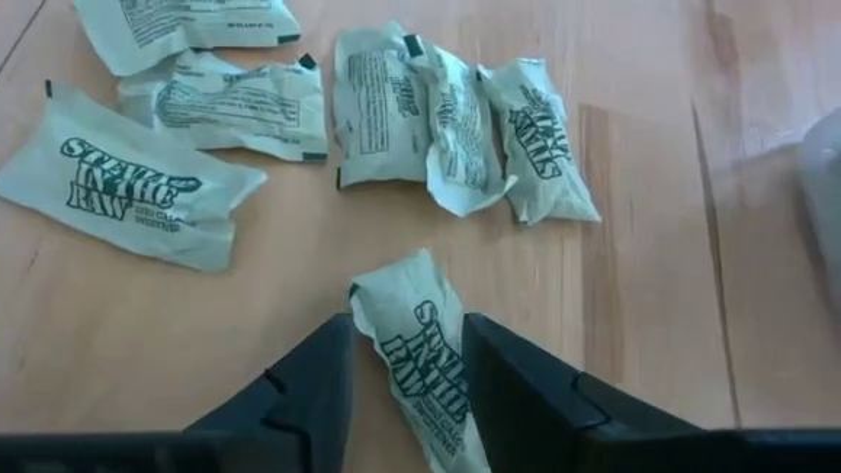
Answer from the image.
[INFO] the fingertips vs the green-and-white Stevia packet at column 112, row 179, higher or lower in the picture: Lower
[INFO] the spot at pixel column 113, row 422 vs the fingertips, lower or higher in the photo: Lower
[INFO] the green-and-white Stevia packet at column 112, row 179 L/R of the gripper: Left
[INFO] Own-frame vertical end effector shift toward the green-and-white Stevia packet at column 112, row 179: Up
